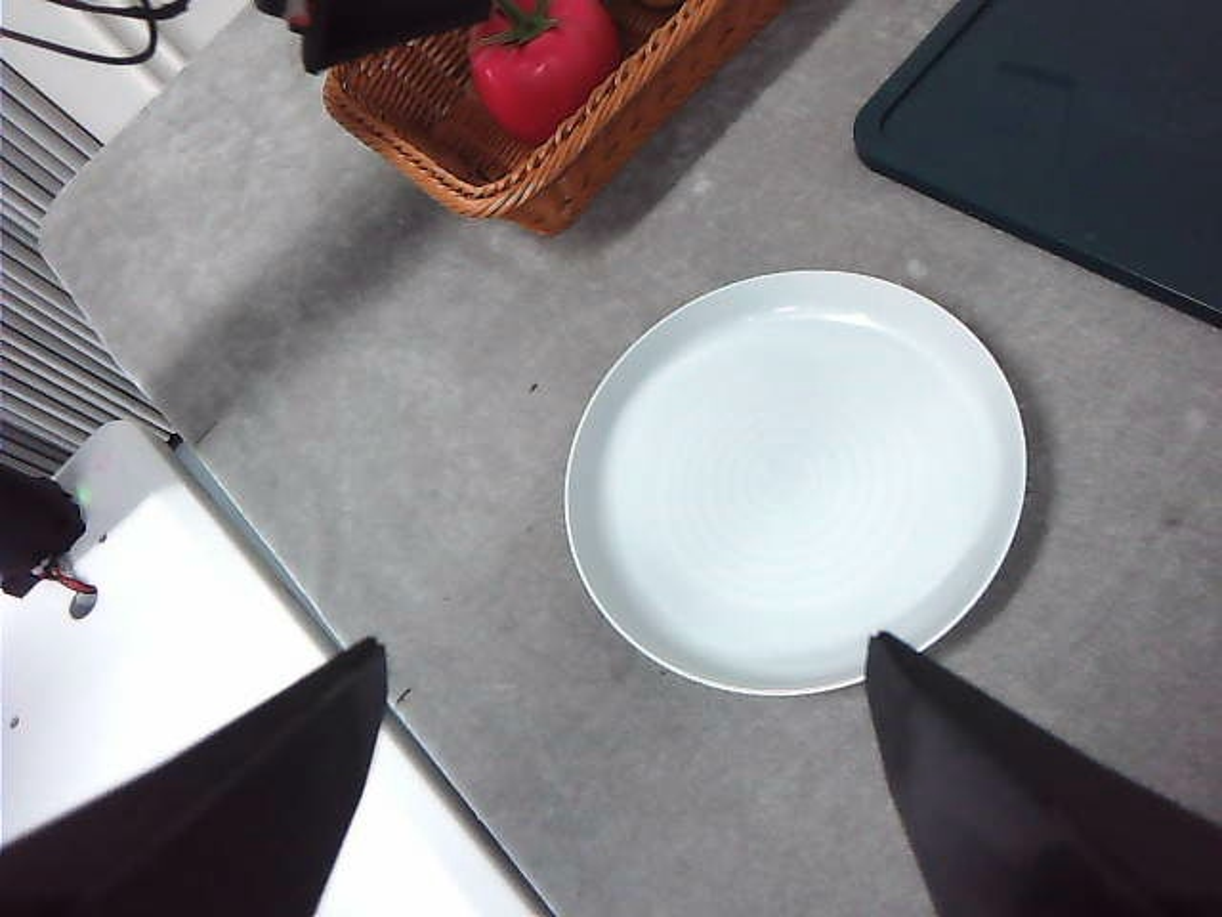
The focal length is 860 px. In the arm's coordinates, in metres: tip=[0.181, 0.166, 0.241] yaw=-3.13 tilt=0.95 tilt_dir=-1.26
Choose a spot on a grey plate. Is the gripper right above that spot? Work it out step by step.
Grey plate: at (793, 480)
Where the gripper would land: (865, 836)
Gap right in the picture ≈ -0.009 m
Gap up in the picture ≈ 0.135 m
Picture right, in the arm's axes = (cos(yaw), sin(yaw)) = (cos(-3.13), sin(-3.13)) = (-1.000, -0.012)
Picture up, in the arm's axes = (-sin(yaw), cos(yaw)) = (0.012, -1.000)
Move = gap right · picture right + gap up · picture up = -0.009 · (-1.000, -0.012) + 0.135 · (0.012, -1.000) = (0.011, -0.135) m
Goal = tip + move = (0.181, 0.166) + (0.011, -0.135) = (0.192, 0.031) m
Length of the move = √(0.011² + (-0.135)²) = 0.135 m
Lined up (within 0.02 m)? 0.135 ≥ 0.02, so no
